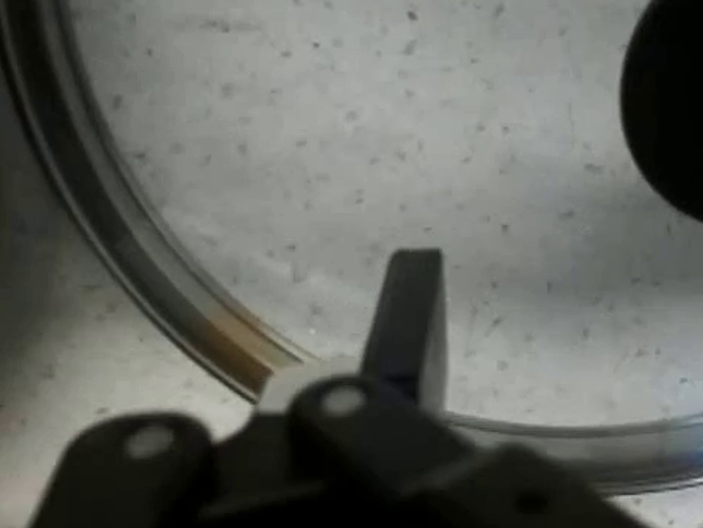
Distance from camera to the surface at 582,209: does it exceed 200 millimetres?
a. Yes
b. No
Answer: a.
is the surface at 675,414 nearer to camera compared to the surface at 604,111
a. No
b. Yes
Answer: a.
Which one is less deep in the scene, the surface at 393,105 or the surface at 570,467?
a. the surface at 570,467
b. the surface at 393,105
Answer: b.
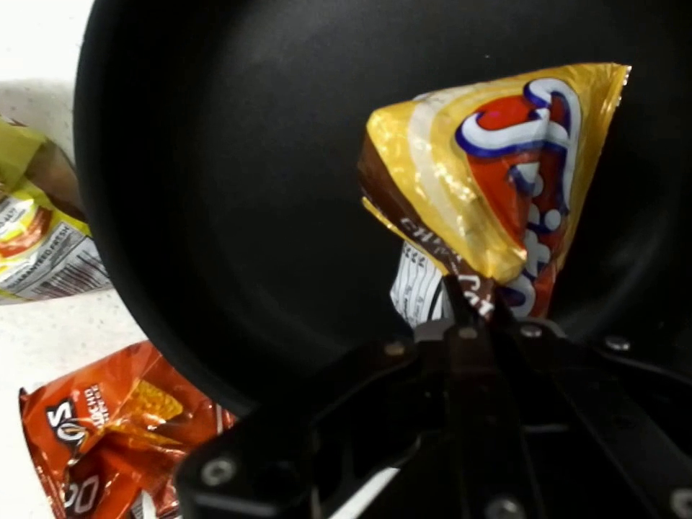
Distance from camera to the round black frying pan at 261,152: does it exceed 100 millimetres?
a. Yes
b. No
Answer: a.
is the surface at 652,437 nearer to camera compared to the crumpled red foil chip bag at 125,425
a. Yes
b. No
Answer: a.
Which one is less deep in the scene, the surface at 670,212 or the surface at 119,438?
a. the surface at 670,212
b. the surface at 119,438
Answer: a.
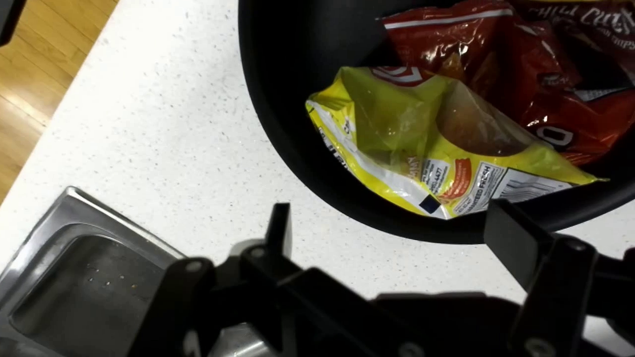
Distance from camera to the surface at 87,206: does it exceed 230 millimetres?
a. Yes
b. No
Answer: a.
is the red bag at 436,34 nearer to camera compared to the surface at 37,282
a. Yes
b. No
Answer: a.
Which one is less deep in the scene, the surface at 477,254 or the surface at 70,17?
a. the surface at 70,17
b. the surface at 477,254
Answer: b.
